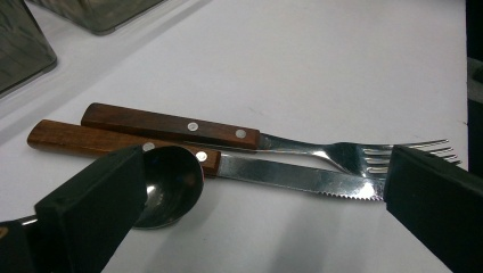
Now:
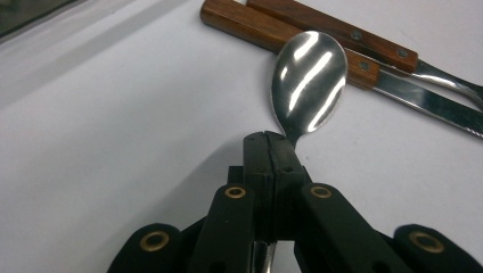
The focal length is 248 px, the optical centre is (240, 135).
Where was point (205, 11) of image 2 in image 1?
[32, 141]
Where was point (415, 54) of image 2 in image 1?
[255, 130]
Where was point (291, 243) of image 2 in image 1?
out of view
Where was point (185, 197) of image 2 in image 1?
out of view
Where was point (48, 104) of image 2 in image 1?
out of view
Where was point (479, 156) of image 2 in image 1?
[339, 217]
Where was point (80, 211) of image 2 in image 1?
out of view
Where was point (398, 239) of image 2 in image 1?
on the gripper
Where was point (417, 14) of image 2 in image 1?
[263, 90]
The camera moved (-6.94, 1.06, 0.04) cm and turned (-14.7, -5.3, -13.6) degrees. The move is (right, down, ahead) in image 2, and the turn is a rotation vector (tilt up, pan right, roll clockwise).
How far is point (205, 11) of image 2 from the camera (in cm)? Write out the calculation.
Match in image 1: (32, 141)
Lens distortion: small
Corrected for the turn = (32, 141) rotated by (14.7, 5.3, 13.6) degrees = (71, 32)
Shift in x = 71 − 205 = -134 px
Pixels from centre = 71 − 240 = -169 px
Depth = (focal length × move right − pixels from centre × move ahead) ÷ shift = (248 × (-6.94) − (-169) × 0.04) ÷ (-134) = (-1721.12 − (-6.76)) ÷ (-134) = -1714.36 ÷ (-134) = 12.8 cm
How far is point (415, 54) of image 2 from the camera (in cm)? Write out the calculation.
Match in image 1: (255, 130)
Lens distortion: small
Corrected for the turn = (255, 130) rotated by (14.7, 5.3, 13.6) degrees = (288, 72)
Shift in x = 288 − 415 = -127 px
Pixels from centre = 288 − 240 = 48 px
Depth = (focal length × move right − pixels from centre × move ahead) ÷ shift = (248 × (-6.94) − 48 × 0.04) ÷ (-127) = (-1721.12 − 1.92) ÷ (-127) = -1723.04 ÷ (-127) = 13.6 cm
